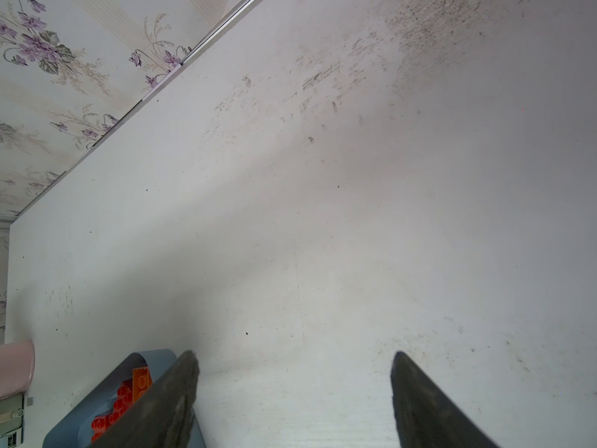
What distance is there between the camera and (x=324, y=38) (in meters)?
0.289

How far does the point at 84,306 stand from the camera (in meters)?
0.420

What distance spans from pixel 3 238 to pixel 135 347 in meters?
0.637

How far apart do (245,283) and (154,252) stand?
17.0cm

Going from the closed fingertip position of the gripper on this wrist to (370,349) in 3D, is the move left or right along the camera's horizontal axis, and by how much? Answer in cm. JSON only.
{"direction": "right", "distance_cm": 6.5}

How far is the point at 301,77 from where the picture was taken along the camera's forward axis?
0.967 feet

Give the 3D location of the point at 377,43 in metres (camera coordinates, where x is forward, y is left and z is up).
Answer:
(0.260, -0.080, 0.172)

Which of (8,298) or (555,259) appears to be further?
(8,298)

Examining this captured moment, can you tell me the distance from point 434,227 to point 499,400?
121 mm

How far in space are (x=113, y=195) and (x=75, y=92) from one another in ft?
0.657

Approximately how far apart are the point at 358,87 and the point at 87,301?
52.3 centimetres

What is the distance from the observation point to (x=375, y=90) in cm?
25.3

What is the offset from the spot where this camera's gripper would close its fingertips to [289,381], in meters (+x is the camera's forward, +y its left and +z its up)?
(0.153, 0.006, -0.095)

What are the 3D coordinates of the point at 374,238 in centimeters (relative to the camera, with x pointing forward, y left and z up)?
(23.3, -6.9, -1.2)

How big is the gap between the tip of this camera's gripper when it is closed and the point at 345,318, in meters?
0.149

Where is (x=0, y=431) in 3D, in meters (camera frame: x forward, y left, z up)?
(0.428, 0.535, -0.346)

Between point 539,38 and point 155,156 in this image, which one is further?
point 155,156

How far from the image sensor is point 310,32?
0.980 ft

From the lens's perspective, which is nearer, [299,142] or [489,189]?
[489,189]

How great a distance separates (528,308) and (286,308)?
192mm

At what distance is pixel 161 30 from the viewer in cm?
40.5

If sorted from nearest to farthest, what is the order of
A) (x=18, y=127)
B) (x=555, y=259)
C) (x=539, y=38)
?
(x=555, y=259) → (x=539, y=38) → (x=18, y=127)

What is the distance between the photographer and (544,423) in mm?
173

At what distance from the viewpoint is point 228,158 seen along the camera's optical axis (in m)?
0.325

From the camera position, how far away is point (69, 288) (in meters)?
0.450

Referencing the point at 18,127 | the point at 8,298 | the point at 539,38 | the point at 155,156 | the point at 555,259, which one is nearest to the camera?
the point at 555,259

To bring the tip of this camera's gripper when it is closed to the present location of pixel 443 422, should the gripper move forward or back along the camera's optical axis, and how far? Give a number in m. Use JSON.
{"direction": "back", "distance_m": 0.027}
